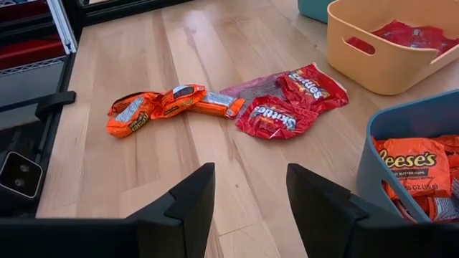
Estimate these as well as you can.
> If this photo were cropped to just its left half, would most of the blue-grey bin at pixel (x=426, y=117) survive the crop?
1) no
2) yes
1)
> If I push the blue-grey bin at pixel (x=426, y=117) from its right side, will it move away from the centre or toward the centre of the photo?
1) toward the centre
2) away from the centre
1)
